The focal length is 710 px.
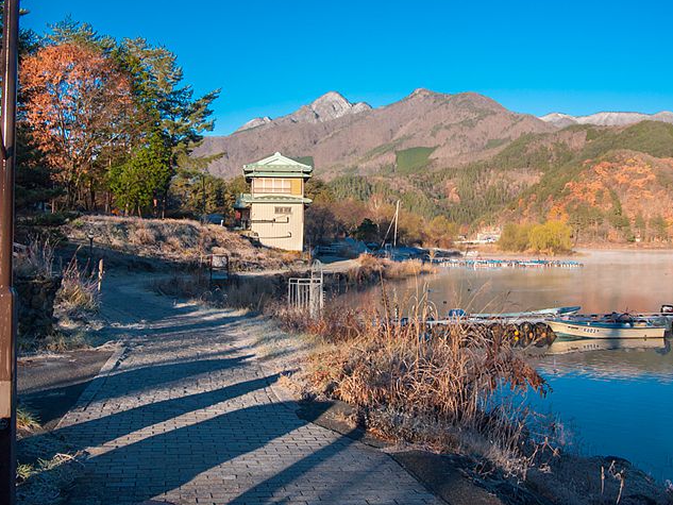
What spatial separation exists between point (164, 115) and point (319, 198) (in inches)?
916

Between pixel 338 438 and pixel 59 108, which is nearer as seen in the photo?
pixel 338 438

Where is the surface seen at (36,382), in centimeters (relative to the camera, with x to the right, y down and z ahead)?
(-337, 145, 799)

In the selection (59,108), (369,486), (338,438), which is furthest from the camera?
(59,108)

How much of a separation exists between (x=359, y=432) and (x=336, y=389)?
1.55m

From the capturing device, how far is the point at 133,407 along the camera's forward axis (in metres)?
7.20

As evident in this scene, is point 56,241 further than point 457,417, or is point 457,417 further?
point 56,241

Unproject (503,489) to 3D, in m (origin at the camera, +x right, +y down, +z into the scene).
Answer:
(1.27, 1.80, 5.58)

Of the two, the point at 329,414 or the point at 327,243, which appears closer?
the point at 329,414

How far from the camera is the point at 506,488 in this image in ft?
18.4

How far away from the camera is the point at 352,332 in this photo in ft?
39.0

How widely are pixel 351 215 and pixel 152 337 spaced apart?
67.6 meters

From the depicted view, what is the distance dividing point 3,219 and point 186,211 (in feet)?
160

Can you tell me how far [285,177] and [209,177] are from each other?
19.9 metres

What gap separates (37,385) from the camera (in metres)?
7.84

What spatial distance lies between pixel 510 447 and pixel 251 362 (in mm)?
4242

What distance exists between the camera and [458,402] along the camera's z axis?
7.85 metres

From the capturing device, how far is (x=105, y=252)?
29949mm

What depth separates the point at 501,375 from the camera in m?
8.84

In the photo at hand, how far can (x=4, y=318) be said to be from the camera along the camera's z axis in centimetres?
396

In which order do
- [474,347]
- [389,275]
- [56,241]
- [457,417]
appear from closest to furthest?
[457,417]
[474,347]
[56,241]
[389,275]

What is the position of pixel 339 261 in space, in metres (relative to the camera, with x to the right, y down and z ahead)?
(0.21, 0.61, 53.44)

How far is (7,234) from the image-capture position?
395 cm
